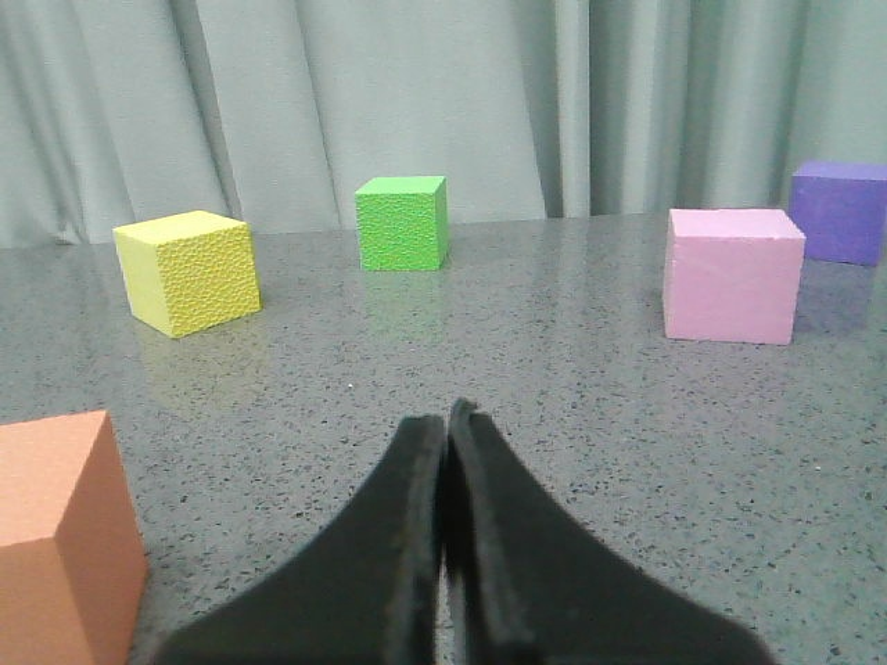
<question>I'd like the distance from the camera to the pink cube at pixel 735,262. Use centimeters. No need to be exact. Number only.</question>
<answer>35</answer>
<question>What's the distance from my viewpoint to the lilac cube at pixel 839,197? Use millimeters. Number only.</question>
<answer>469</answer>
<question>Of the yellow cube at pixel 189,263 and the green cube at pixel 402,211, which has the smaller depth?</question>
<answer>yellow cube</answer>
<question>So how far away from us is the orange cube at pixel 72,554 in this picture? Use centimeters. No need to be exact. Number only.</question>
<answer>16</answer>
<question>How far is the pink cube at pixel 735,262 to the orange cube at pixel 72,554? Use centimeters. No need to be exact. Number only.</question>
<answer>32</answer>
